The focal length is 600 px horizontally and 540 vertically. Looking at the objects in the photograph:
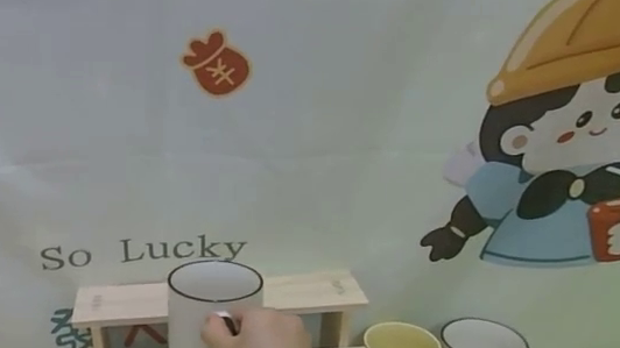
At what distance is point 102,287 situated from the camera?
1.920 ft

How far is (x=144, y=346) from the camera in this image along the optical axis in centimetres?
65.2

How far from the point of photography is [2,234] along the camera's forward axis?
0.54 m

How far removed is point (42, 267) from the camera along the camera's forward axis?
0.57 m

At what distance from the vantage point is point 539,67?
0.59 m

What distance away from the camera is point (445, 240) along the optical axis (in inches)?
26.09

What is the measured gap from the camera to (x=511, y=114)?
0.60m

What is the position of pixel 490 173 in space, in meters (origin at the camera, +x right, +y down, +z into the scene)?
(0.168, 0.002, 0.635)

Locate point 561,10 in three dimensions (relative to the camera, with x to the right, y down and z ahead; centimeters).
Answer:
(19.9, -14.7, 56.9)

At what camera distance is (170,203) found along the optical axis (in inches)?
22.99

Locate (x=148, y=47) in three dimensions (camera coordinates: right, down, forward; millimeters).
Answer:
(-139, -121, 511)

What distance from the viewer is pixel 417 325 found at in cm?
69.7
